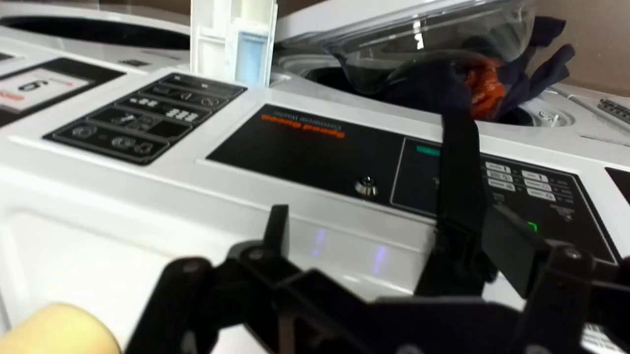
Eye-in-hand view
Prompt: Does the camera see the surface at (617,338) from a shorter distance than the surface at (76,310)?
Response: yes

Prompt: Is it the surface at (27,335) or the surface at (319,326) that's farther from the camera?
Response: the surface at (27,335)

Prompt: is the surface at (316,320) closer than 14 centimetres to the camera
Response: yes

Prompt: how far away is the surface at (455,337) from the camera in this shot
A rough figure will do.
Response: 8 centimetres

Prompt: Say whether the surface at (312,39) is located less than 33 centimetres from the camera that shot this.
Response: no

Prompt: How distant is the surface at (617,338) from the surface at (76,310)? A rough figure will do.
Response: 38 centimetres

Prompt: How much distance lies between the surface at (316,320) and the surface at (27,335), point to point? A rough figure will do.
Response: 32 centimetres

